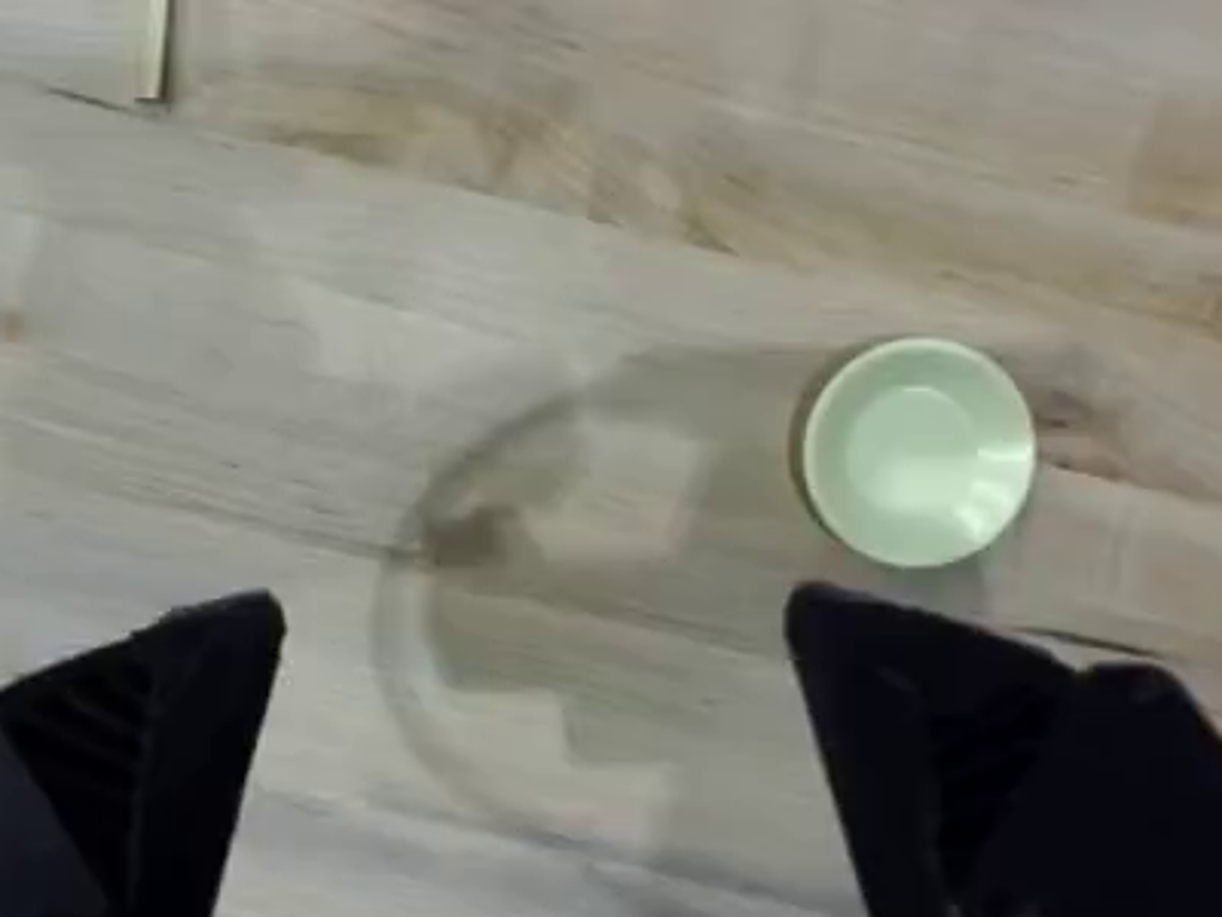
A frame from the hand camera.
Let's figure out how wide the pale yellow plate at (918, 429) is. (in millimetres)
82 mm, roughly.
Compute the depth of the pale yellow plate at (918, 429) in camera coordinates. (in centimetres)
Estimated at 39.0 cm.
